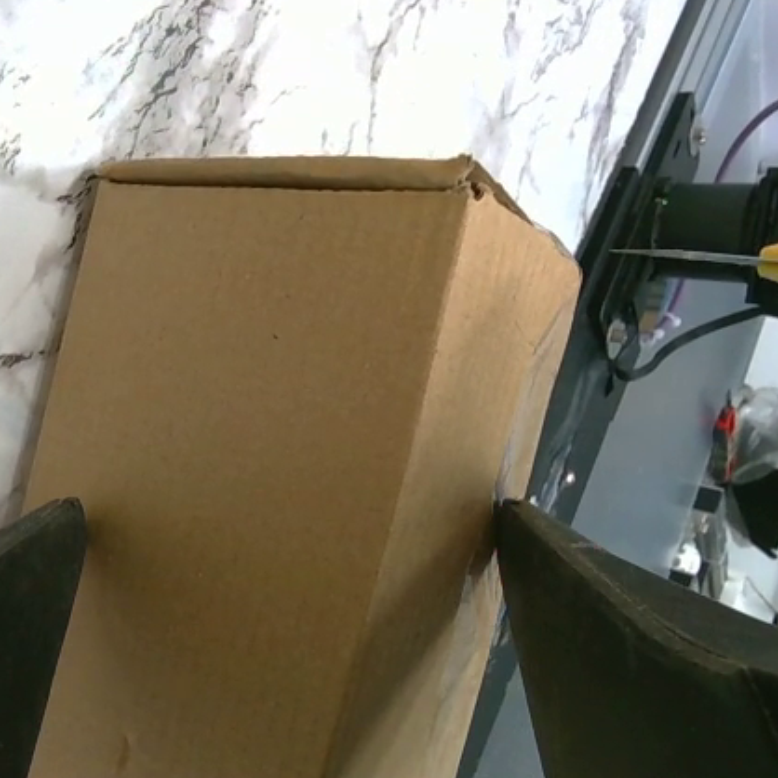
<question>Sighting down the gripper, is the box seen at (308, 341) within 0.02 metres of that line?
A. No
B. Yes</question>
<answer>A.</answer>
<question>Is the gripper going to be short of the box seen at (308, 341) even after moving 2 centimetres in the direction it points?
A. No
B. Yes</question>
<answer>A.</answer>
